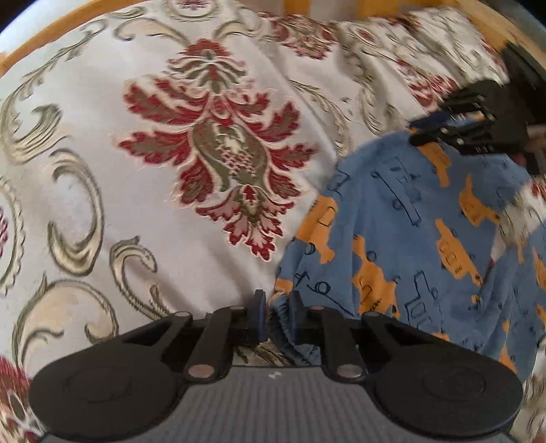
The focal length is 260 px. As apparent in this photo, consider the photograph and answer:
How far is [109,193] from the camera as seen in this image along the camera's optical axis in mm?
117

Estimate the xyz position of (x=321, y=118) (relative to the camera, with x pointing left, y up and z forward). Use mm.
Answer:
(-50, 130, 257)

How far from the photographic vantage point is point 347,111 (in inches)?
11.08

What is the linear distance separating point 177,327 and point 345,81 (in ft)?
1.104

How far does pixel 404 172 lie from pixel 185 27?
271mm

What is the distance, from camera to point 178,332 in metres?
0.078

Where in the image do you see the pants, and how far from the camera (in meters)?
(410, 239), 0.220 meters

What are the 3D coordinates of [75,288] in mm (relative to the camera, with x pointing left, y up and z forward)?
(102, -27, 97)

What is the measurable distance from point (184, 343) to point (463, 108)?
0.346 metres

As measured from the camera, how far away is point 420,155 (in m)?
0.249

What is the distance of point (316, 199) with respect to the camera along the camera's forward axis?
0.209 m

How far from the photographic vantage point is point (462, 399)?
0.038 m

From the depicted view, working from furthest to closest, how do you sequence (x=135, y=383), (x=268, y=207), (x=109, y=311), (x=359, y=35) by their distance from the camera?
(x=359, y=35) > (x=268, y=207) > (x=109, y=311) > (x=135, y=383)

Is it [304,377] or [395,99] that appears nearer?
[304,377]

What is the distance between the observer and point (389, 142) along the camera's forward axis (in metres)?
0.241

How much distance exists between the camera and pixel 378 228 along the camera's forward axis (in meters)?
0.217

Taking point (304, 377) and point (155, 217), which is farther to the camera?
point (155, 217)
